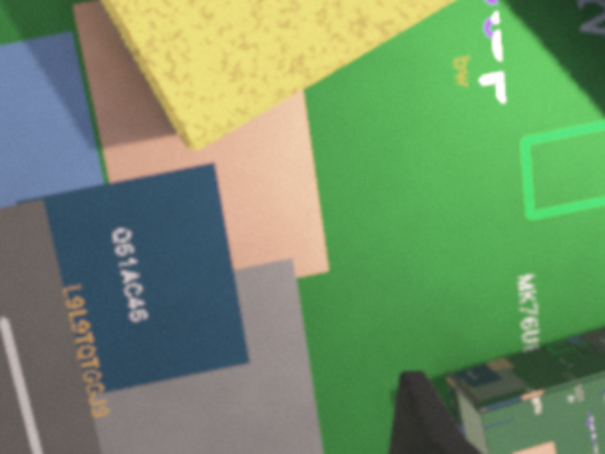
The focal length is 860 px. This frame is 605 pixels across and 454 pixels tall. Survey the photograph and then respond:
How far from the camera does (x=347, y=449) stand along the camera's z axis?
0.928 feet

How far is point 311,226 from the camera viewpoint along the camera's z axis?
262 millimetres

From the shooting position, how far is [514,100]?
0.267 meters

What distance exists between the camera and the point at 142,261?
253mm

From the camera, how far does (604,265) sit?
0.941 feet

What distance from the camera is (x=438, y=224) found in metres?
0.271

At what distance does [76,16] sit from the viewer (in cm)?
23.3
